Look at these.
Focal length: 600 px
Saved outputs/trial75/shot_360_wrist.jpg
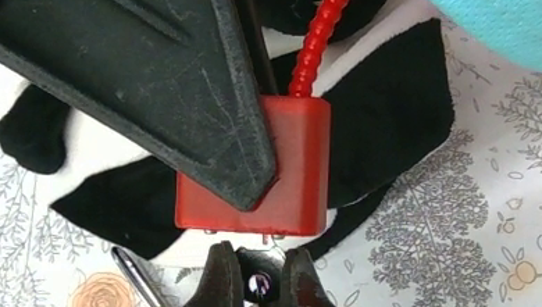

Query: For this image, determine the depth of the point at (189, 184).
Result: 13.4 cm
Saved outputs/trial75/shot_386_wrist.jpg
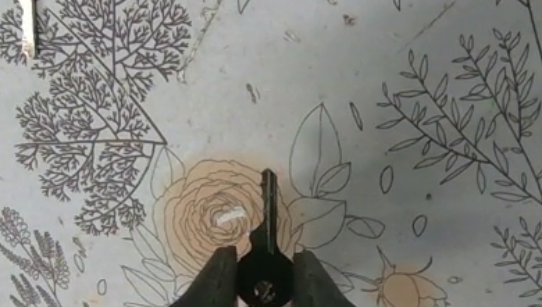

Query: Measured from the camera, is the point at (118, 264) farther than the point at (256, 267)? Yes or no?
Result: yes
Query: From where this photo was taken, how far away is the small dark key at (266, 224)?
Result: 16.5 cm
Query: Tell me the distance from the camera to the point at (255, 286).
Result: 15.4 cm
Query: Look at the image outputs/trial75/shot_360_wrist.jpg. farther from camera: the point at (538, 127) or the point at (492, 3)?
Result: the point at (538, 127)
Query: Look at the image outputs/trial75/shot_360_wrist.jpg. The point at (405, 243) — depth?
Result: 31.8 cm
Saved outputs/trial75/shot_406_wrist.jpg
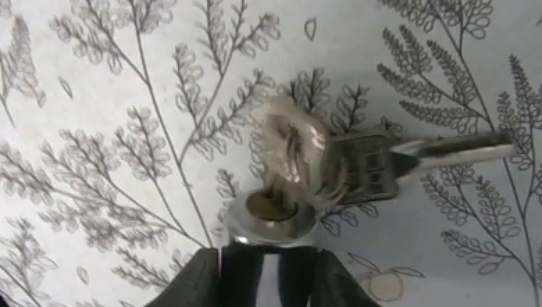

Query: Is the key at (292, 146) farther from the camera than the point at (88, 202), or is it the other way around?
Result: the point at (88, 202)
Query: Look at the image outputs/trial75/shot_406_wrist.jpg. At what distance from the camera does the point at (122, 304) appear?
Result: 17.4 cm
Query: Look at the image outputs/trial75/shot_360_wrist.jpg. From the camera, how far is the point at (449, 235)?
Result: 31.5 cm
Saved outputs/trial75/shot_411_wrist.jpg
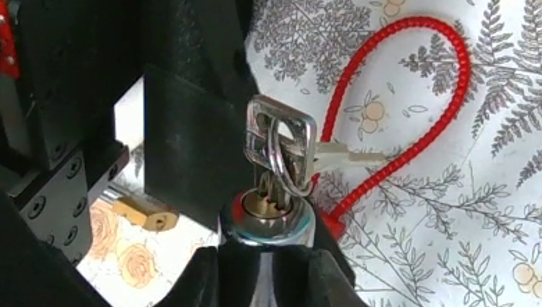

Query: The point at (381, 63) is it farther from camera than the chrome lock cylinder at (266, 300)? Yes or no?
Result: yes
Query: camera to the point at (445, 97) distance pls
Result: 29.3 cm
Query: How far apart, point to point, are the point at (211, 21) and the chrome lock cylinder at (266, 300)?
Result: 7.1 cm
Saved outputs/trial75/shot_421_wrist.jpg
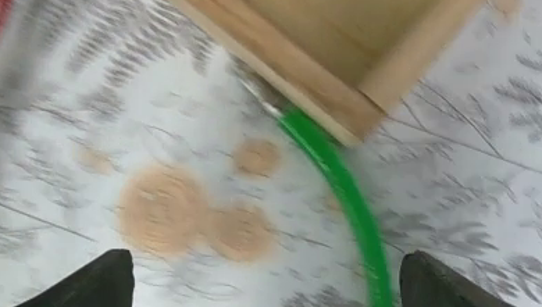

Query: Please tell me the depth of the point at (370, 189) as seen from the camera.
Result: 30.2 cm
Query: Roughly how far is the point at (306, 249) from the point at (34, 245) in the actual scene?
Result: 13.9 cm
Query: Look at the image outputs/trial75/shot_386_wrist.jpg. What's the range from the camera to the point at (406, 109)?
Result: 15.6 cm
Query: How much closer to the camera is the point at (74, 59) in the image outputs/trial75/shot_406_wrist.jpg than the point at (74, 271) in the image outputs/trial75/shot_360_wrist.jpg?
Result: 20.5 cm
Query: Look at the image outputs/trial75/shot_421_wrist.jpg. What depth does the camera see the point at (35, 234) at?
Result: 30.4 cm
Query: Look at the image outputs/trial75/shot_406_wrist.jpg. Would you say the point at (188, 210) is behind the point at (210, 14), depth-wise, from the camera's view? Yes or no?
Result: yes
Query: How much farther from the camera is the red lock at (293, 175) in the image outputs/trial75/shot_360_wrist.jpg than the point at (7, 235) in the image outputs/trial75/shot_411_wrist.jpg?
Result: 2.4 cm
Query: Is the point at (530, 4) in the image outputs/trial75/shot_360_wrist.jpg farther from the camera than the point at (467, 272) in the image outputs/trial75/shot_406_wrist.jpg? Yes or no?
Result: no
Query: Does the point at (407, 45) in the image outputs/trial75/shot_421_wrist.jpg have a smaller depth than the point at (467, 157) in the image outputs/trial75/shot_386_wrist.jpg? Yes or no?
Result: no
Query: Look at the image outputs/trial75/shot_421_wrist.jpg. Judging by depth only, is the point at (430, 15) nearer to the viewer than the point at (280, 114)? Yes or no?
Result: yes
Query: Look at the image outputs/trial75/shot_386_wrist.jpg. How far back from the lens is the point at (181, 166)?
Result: 17.1 cm
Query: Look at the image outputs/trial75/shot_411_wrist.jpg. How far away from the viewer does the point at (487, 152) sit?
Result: 28.0 cm
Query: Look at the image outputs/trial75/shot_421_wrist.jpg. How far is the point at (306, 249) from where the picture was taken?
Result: 30.1 cm
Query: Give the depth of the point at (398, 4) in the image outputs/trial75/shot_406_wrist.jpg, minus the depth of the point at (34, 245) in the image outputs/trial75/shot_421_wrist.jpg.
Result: -18.4 cm
